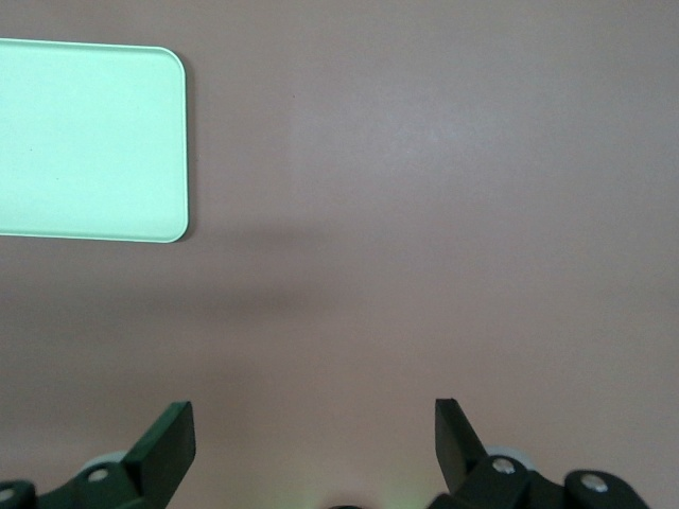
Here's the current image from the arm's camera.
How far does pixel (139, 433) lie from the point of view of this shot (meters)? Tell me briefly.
From where the picture was taken, pixel (139, 433) is about 0.67 m away.

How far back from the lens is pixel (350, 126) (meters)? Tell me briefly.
In camera coordinates, pixel (350, 126) has a depth of 0.57 m.

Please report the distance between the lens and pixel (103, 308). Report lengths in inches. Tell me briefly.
In this image, the depth of pixel (103, 308) is roughly 25 in.

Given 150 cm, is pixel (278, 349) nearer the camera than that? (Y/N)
Y

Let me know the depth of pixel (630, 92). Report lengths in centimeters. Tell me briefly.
Pixel (630, 92) lies at roughly 56 cm from the camera.

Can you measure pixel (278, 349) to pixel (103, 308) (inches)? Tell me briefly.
From pixel (278, 349) to pixel (103, 308) it is 11 in.

